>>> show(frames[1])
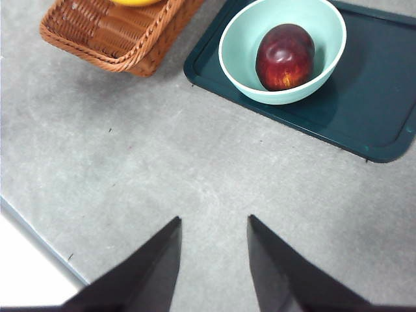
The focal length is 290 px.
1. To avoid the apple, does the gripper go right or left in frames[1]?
left
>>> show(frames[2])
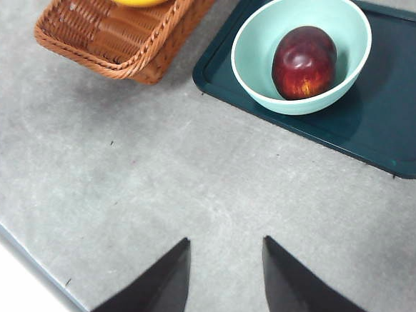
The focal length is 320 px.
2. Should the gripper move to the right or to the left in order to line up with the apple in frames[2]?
right
